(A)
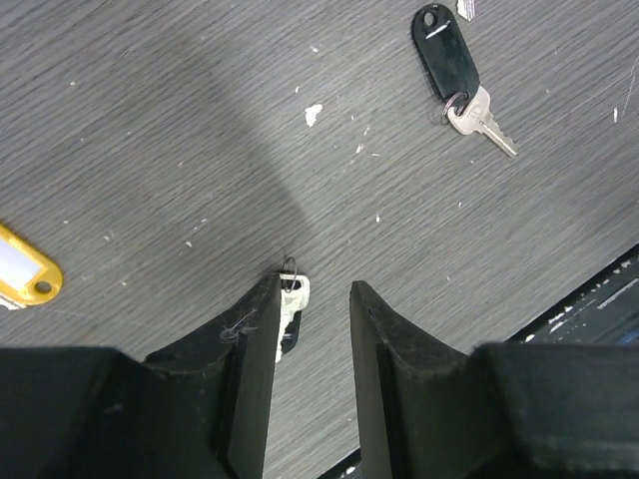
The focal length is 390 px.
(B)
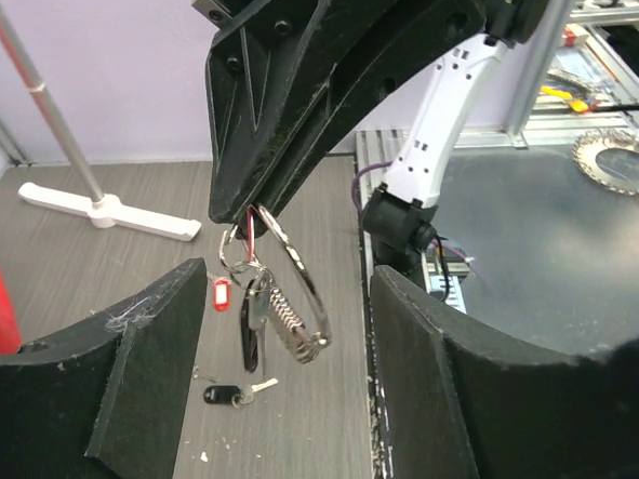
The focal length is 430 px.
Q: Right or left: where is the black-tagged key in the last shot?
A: Left.
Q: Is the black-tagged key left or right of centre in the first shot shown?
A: Right.
